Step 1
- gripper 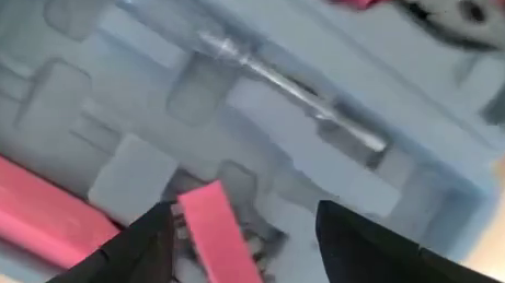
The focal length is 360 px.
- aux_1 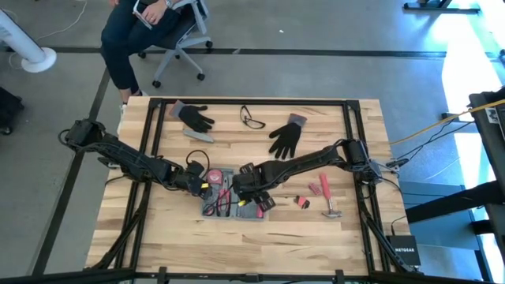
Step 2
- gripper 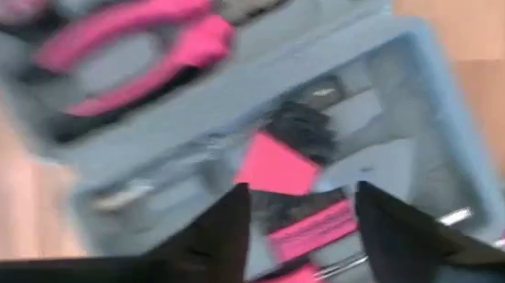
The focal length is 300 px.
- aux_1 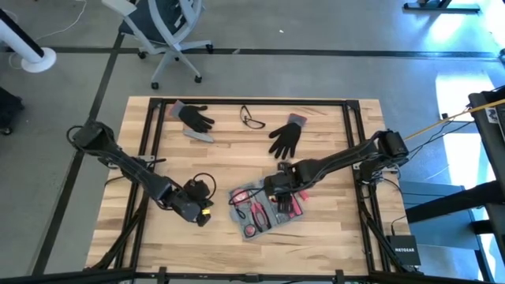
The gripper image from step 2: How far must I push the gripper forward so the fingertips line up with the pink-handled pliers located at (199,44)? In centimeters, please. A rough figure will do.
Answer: 6
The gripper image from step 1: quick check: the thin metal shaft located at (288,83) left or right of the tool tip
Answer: right
